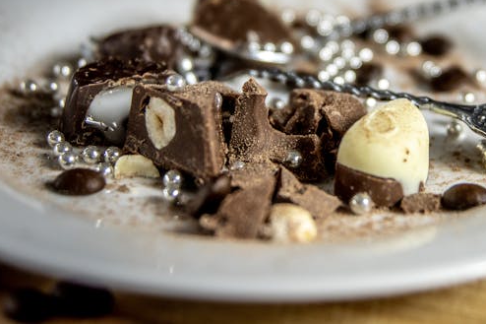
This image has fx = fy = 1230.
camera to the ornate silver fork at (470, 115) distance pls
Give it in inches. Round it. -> 11 inches
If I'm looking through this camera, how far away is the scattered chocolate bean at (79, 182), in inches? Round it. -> 10 inches
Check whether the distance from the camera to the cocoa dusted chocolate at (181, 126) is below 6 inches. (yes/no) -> no
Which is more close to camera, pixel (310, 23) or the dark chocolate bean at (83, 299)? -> the dark chocolate bean at (83, 299)
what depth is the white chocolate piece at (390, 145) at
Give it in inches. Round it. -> 10 inches
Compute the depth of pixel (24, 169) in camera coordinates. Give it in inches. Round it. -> 11 inches
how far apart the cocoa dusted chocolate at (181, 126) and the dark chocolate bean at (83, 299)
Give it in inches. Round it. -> 2 inches
